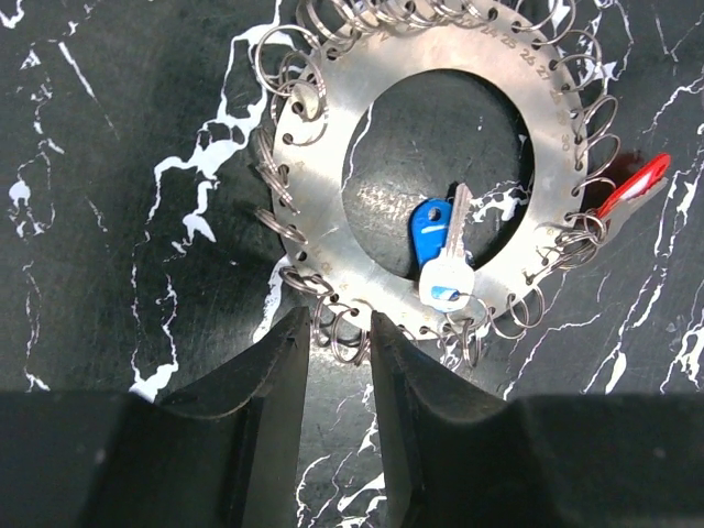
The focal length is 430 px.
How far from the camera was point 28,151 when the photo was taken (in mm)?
139

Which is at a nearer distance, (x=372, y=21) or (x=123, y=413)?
(x=123, y=413)

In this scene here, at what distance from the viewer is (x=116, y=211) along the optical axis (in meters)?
0.15

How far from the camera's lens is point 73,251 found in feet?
0.49

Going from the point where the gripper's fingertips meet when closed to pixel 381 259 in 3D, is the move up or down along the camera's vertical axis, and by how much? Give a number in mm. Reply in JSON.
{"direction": "up", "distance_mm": 22}

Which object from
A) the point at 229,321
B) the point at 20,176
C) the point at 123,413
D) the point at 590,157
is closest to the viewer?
the point at 123,413

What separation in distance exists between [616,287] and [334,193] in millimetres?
163

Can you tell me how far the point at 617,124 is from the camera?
0.20 meters

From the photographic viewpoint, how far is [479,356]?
0.21m

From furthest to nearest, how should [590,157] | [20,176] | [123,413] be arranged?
[590,157]
[20,176]
[123,413]

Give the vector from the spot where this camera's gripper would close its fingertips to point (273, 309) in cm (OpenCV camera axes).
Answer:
(-2.7, -0.1, 2.6)

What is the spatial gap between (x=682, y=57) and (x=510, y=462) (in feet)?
0.81

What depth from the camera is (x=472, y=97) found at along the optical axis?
0.580 ft

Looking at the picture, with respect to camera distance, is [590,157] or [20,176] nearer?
[20,176]

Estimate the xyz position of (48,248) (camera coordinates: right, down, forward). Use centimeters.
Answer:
(-10.2, -0.7, 14.8)

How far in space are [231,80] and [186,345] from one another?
10.1cm

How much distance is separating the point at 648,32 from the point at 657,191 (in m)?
0.07

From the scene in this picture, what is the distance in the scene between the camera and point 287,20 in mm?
151

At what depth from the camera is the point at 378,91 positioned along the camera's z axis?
162 mm

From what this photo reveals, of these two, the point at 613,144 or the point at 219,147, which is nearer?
the point at 219,147

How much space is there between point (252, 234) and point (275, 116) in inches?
1.77

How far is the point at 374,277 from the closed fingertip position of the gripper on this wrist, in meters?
0.04

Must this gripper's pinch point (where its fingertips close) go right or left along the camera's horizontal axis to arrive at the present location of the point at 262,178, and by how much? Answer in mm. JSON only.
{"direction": "left", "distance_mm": 29}

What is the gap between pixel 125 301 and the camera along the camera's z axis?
0.16 metres

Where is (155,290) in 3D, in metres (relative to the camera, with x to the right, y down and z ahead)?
(-0.071, 0.009, 0.161)

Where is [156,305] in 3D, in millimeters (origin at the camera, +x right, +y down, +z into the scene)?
(-71, 14, 163)

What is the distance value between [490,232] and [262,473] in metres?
0.16
